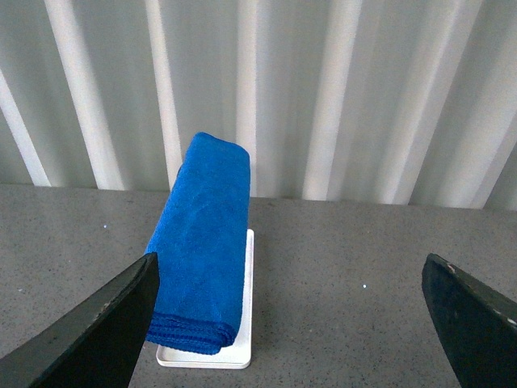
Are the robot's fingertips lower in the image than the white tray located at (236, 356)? No.
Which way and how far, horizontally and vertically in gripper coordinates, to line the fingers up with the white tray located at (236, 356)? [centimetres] The in-plane displacement from the gripper axis to the white tray located at (236, 356) amounts to 3.4 centimetres to the left and 27.6 centimetres down.
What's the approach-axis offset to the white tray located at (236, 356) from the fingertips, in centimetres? The gripper's remaining advance to be level with the white tray located at (236, 356) is 15.5 centimetres.
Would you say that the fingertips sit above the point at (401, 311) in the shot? Yes.
